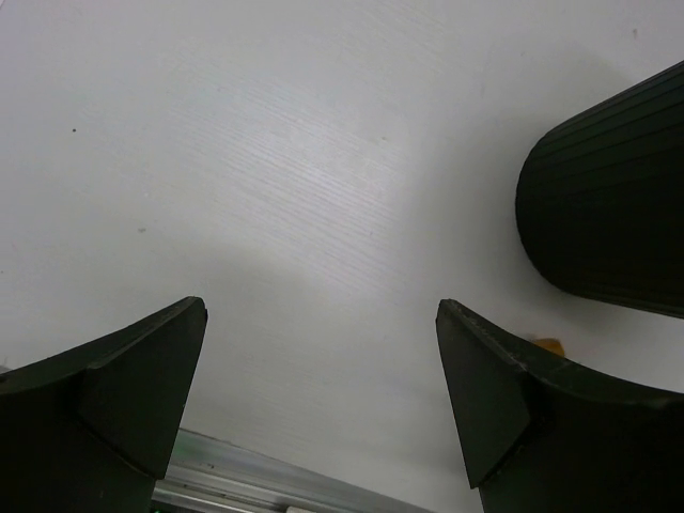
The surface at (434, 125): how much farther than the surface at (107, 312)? Around 58 millimetres deeper.
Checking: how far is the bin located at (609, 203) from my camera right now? Roughly 286 millimetres.
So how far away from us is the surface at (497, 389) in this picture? It's 95 millimetres away.
